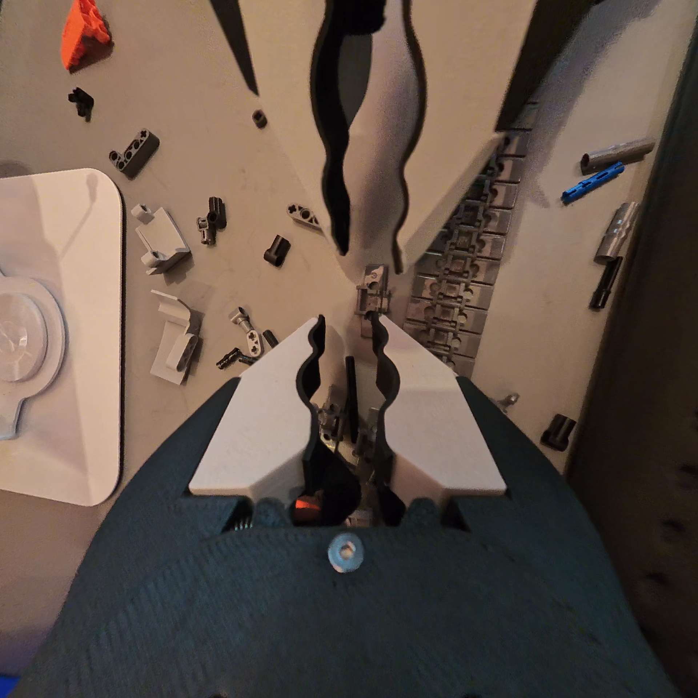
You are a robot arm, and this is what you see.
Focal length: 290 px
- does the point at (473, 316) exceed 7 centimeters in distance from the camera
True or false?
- True
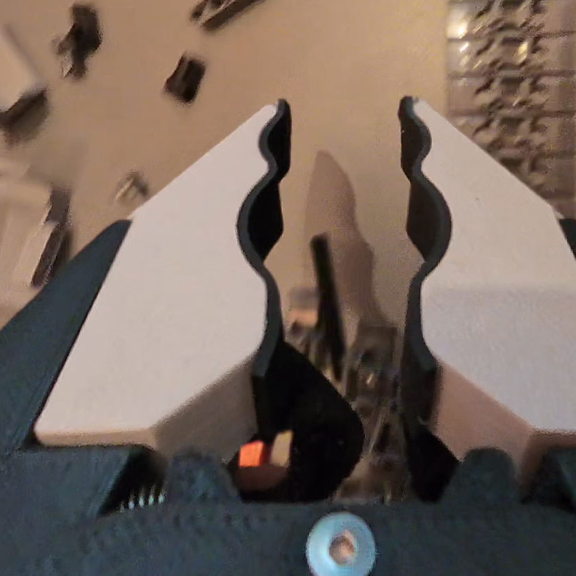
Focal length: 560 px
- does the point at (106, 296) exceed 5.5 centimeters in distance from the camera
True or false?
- True
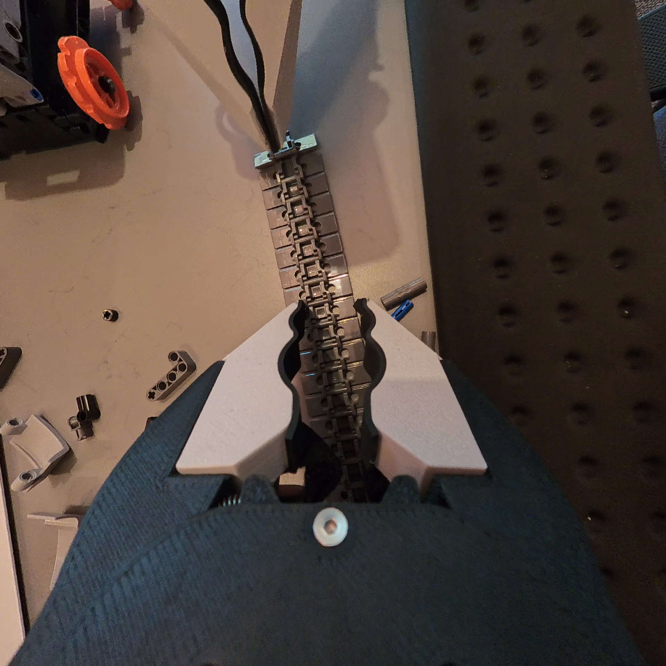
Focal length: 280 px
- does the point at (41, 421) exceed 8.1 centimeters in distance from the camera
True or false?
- True
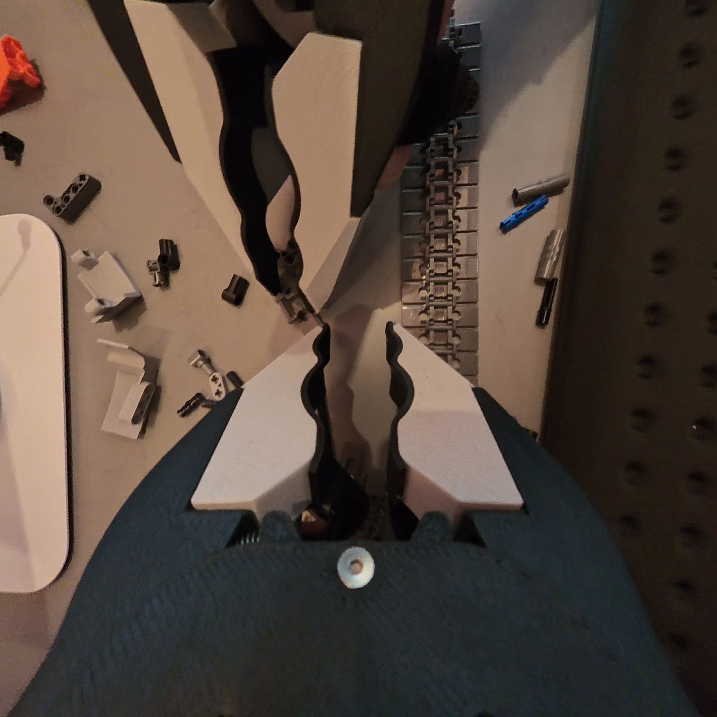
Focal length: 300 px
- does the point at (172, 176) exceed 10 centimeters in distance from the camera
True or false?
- True
